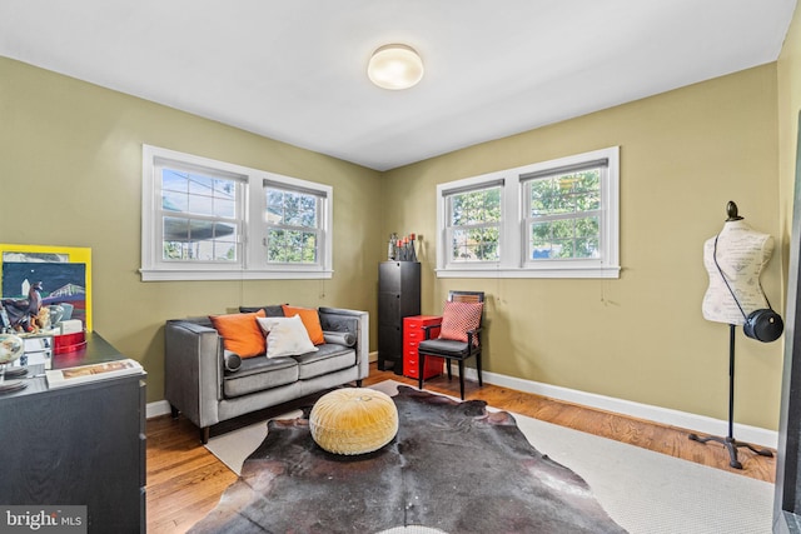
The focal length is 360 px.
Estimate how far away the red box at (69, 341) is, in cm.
189.6
